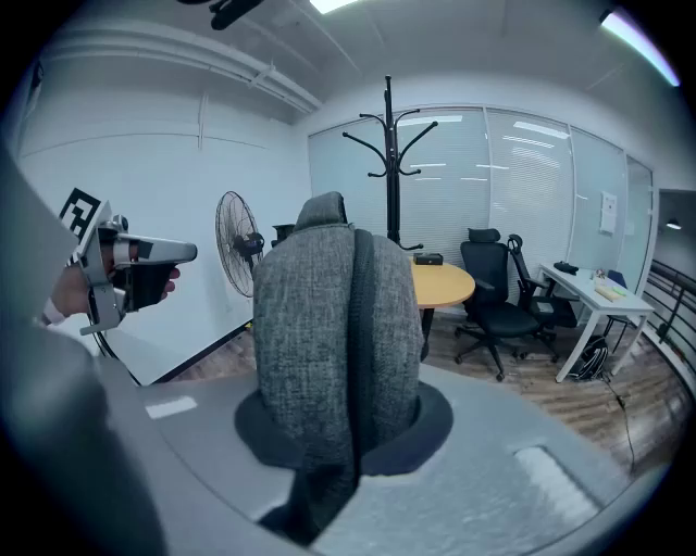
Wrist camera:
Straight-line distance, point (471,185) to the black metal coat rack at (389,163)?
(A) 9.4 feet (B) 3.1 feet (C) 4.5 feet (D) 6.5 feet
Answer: (C)
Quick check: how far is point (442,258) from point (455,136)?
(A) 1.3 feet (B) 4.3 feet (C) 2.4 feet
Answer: (B)
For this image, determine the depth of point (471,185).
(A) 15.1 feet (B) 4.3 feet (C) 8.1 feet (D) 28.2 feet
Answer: (B)
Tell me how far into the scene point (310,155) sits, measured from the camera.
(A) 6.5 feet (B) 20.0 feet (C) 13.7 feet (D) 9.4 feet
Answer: (A)
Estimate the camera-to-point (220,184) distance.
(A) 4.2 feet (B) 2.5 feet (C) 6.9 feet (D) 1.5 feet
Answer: (A)
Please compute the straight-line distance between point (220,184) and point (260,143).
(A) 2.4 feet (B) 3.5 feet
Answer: (A)
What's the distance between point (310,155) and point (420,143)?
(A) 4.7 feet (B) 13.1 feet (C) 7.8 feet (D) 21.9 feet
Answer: (A)
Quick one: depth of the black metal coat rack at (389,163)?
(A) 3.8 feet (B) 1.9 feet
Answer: (B)
